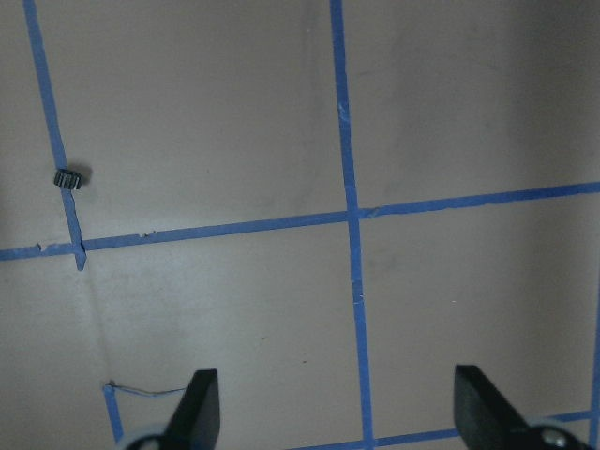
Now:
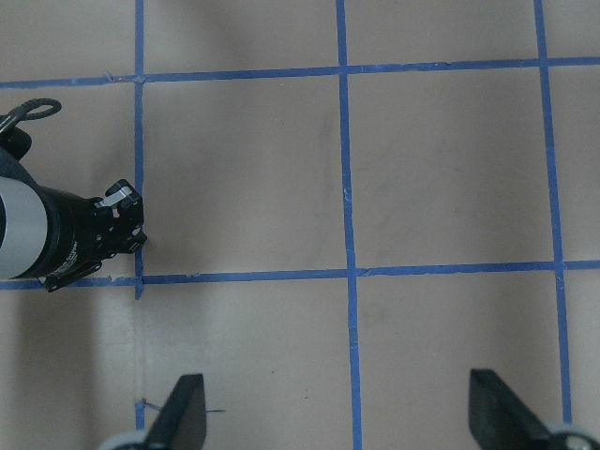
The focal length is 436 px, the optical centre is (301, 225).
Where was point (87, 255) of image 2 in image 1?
moved
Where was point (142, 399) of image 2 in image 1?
[110, 382]
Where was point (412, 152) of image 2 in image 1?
[430, 44]
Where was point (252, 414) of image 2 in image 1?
[244, 385]
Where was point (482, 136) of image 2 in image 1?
[526, 15]
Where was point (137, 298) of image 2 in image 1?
[80, 269]
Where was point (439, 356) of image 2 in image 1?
[460, 304]
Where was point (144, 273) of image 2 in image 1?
[84, 237]
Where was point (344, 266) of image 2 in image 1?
[343, 208]
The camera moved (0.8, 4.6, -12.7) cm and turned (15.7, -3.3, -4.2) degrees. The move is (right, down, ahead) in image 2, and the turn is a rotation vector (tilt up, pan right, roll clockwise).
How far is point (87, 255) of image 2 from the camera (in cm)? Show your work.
In image 1: it moved, so can't triangulate
Depth: about 39.6 cm
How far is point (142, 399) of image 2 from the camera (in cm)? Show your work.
In image 1: (110, 382)
Lens distortion: small
With the camera's turn undone = (110, 382) rotated by (-15.7, 3.3, 4.2) degrees = (97, 513)
Parallax in y = 513 - 399 = 114 px
Pixels from centre = 513 - 225 = 288 px
Depth = (focal length * move down - pixels from centre * move ahead) / parallax = (436 * 4.6 - 288 * (-12.7)) / 114 = (2005.6 - (-3657.6)) / 114 = 5663.2 / 114 = 49.7 cm
